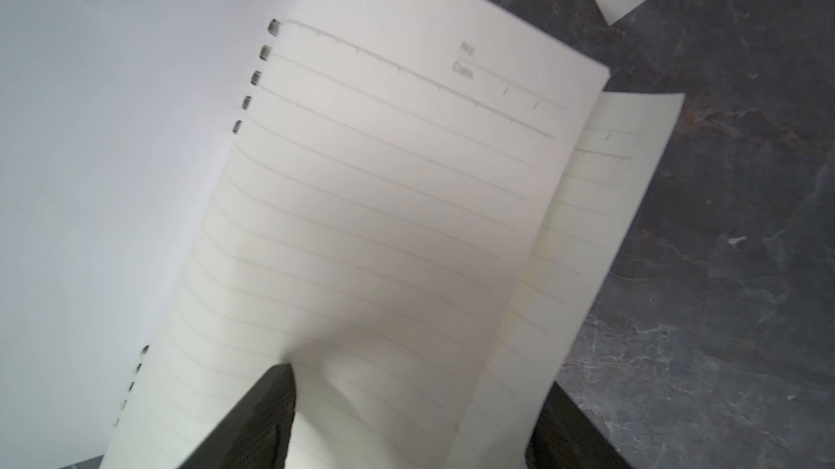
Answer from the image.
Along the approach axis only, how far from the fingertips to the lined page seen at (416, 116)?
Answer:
24 mm
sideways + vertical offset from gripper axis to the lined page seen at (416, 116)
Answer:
right: 2 mm; up: 67 mm
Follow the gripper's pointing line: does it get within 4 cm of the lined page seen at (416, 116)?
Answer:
no
